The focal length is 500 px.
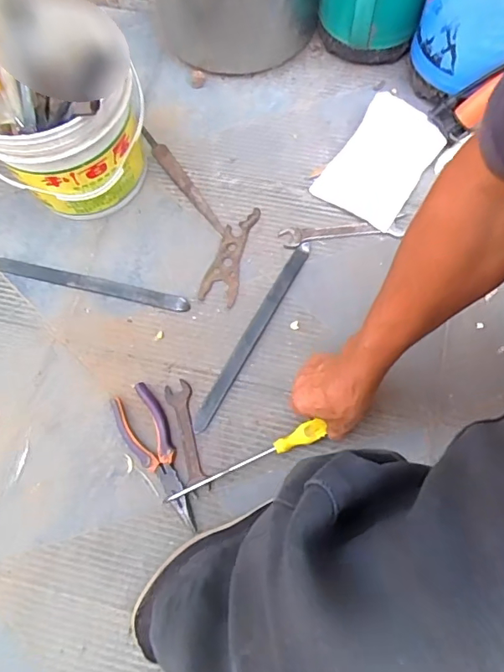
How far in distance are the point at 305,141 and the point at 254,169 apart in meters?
0.09

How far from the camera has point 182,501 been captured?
58.7 cm

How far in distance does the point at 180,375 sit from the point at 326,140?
419mm

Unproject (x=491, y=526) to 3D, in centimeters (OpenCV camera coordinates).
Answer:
(6.3, 5.0, 13.3)

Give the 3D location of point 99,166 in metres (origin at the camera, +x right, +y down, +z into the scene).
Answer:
(-0.191, -0.211, 0.628)

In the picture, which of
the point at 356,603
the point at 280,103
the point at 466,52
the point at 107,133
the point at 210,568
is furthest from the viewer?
the point at 280,103

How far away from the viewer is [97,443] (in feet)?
2.02

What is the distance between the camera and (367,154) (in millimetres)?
740

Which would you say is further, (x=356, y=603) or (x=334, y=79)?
(x=334, y=79)

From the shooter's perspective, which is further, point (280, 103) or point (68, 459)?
point (280, 103)

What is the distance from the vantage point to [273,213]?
0.72 metres

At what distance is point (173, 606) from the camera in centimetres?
35.0

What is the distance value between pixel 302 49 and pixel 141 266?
0.45 metres

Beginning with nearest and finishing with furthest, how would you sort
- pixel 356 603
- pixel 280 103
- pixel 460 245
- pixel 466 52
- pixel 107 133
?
1. pixel 356 603
2. pixel 460 245
3. pixel 107 133
4. pixel 466 52
5. pixel 280 103

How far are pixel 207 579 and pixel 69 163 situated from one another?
47.5 centimetres

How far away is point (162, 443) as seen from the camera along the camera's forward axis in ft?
1.99

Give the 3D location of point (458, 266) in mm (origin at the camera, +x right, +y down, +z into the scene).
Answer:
(144, -49, 351)

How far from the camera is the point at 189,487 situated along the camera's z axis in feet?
1.93

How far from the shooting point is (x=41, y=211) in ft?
2.36

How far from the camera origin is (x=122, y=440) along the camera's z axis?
2.027 ft

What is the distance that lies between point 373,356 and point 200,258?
0.34 metres

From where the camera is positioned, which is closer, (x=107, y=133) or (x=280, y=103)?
(x=107, y=133)

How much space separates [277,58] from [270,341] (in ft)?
1.54
